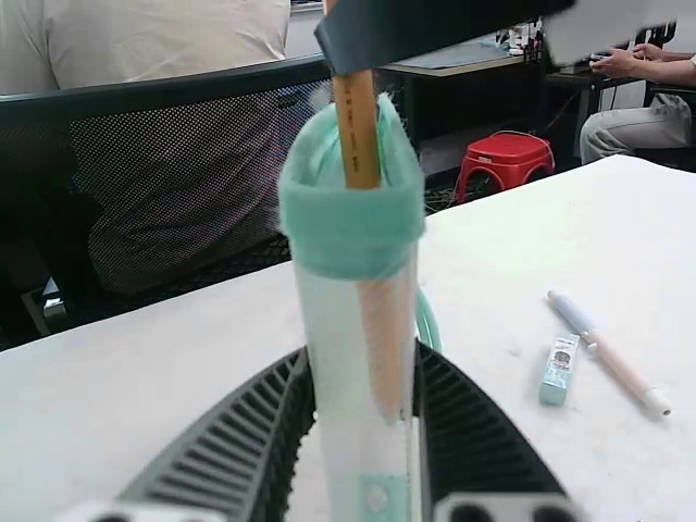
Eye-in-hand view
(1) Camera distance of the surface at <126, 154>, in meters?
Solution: 0.662
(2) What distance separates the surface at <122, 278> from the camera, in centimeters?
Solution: 75.4
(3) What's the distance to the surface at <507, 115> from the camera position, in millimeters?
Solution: 2861
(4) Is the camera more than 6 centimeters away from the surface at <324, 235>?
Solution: Yes
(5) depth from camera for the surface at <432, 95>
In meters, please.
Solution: 2.619
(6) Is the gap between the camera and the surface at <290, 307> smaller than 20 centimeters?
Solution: No
